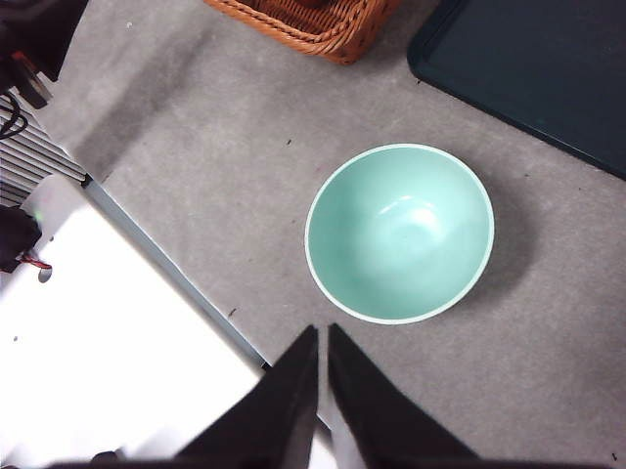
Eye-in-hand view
estimated depth of the point at (297, 60) = 0.424 metres
sensor-to-point at (151, 23) distance = 0.522 metres
the point at (212, 64) depth from viewpoint = 0.465 metres
the point at (299, 304)-the point at (599, 214) closer to camera = the point at (599, 214)
the point at (218, 405) distance from the point at (585, 311) = 0.268 metres
dist the point at (151, 23) to the point at (297, 60) = 0.219 metres
